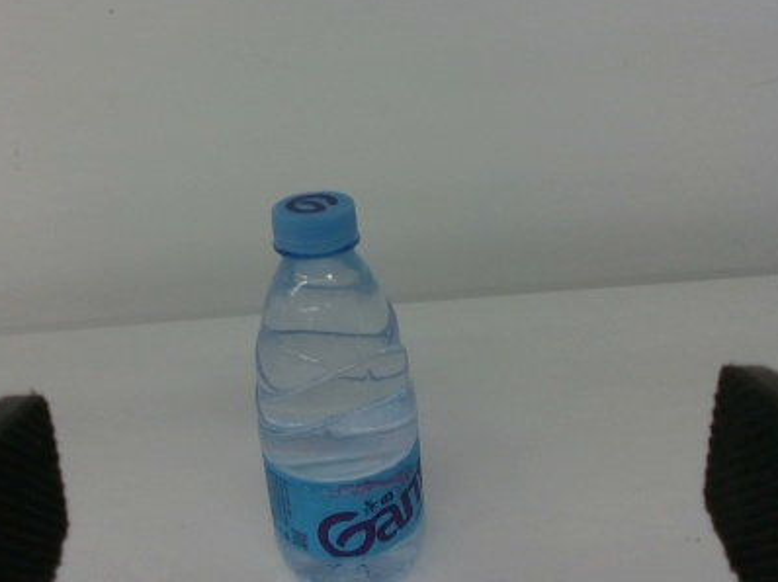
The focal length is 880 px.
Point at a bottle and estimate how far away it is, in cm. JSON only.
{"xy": [339, 424], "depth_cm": 32.4}
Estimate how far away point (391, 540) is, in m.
0.347
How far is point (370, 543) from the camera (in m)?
0.342
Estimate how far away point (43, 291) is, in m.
0.649
